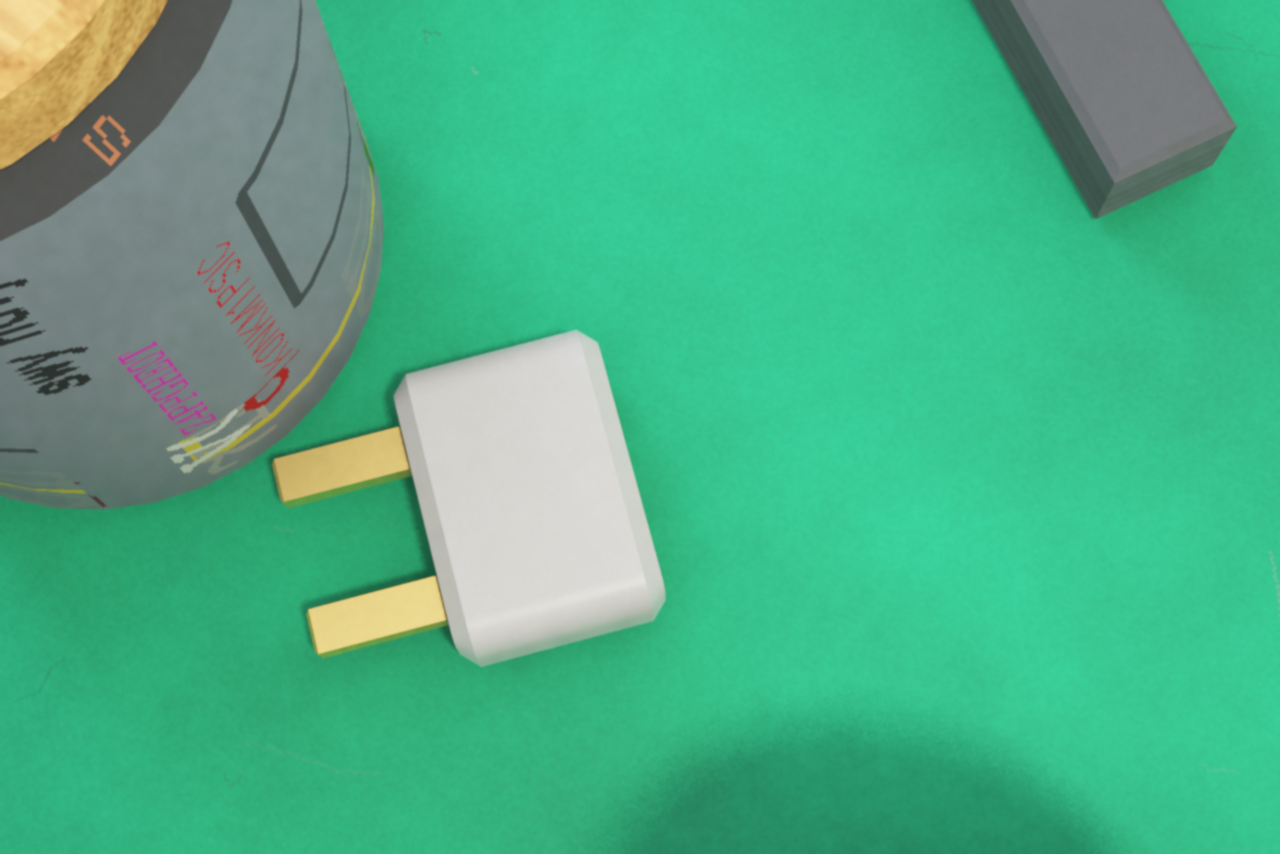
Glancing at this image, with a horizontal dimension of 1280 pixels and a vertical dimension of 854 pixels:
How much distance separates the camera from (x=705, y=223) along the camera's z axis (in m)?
0.32

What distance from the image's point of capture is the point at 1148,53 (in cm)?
30.5

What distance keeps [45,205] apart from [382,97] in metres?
0.12

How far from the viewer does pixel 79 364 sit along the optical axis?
0.24m

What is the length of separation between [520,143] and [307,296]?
58mm

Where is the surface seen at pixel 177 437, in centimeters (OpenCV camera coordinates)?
(-6.0, 0.1, 27.9)

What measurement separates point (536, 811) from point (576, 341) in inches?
2.56

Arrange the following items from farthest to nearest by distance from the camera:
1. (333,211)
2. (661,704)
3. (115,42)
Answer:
(661,704)
(333,211)
(115,42)

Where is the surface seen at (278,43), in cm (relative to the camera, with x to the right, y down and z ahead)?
(-3.9, -4.2, 23.3)

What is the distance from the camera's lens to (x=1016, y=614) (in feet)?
0.99

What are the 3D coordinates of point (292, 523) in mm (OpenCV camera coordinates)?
(-50, 14, 307)

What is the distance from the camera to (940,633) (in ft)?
0.99

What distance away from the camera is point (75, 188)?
208 millimetres

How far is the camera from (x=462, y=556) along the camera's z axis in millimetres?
289

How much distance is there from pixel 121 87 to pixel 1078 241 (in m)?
0.16

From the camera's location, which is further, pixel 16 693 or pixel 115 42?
pixel 16 693

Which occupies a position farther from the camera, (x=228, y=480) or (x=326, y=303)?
(x=228, y=480)

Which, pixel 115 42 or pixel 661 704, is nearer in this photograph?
pixel 115 42

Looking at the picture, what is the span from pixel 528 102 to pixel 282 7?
0.303 feet

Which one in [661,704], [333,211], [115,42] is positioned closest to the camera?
[115,42]

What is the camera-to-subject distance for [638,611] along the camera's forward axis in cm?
28.9

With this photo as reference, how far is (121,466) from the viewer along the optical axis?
282mm

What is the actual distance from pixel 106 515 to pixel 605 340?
76 mm
